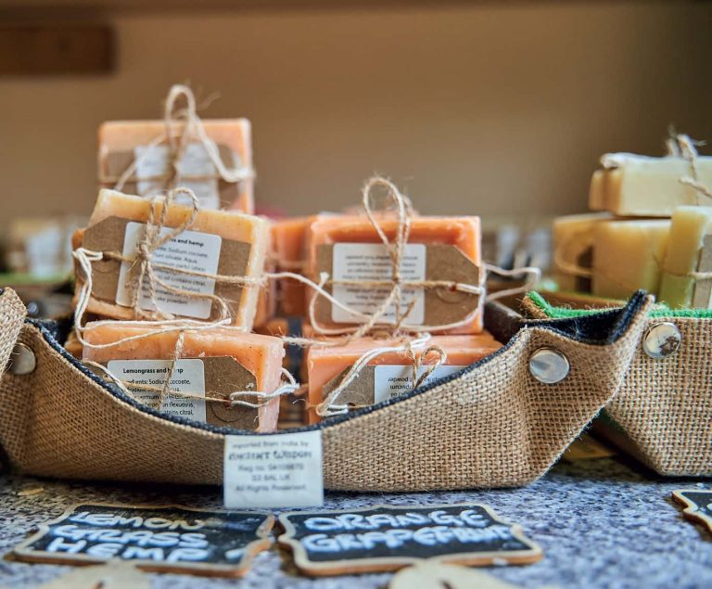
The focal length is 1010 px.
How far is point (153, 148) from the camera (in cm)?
52.5
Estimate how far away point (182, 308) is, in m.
0.47
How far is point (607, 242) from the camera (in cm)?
51.4
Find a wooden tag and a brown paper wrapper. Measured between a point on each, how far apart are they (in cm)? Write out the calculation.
Wooden tag: pixel (402, 539), depth ≈ 39.7 cm
Brown paper wrapper: pixel (114, 243), depth ≈ 47.7 cm
Difference across the image ≈ 17.9 cm
Depth difference = 47.7 - 39.7 = 8.0 cm
Total distance = sqrt(difference across the image^2 + depth difference^2) = sqrt(17.9^2 + 8.0^2) = 19.6 cm
